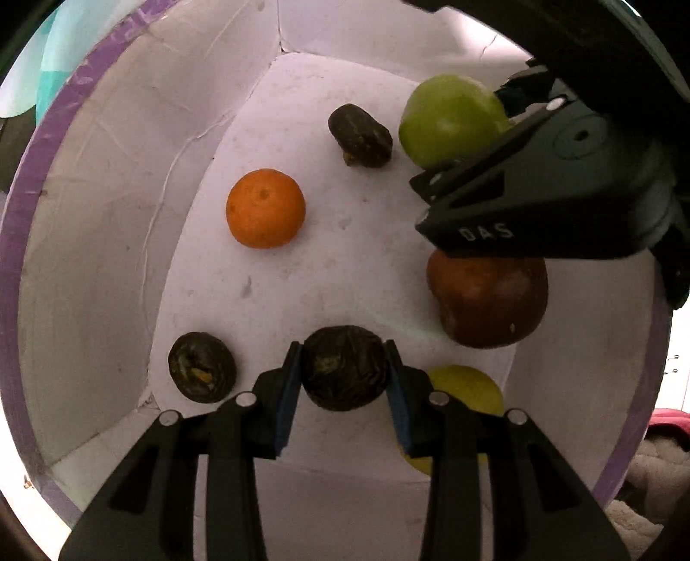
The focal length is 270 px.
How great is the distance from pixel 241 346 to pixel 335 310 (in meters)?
0.061

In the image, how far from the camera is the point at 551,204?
4.1 cm

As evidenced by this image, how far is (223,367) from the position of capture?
13.1 centimetres

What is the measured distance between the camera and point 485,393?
0.115 meters

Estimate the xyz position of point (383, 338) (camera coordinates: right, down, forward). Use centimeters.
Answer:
(2.4, 3.1, 15.7)

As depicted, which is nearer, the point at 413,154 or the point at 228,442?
the point at 228,442

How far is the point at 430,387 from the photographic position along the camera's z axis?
0.272ft

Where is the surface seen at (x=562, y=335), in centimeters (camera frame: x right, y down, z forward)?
(14.5, 3.2, 12.8)

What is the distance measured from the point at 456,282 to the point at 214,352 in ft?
0.425

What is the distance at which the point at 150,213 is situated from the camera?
113 mm

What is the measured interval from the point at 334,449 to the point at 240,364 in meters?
0.081

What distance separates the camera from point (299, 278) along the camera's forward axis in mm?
154

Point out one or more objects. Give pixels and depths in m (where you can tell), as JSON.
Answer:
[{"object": "white box", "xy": [99, 242]}, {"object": "dark fruit", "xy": [344, 367], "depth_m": 0.096}]

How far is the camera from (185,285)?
14.6 centimetres

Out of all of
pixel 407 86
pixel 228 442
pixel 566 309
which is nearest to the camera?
pixel 228 442

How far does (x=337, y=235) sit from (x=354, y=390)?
0.094 metres

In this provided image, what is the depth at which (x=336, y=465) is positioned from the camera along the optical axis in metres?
0.150

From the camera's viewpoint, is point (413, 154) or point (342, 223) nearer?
point (413, 154)
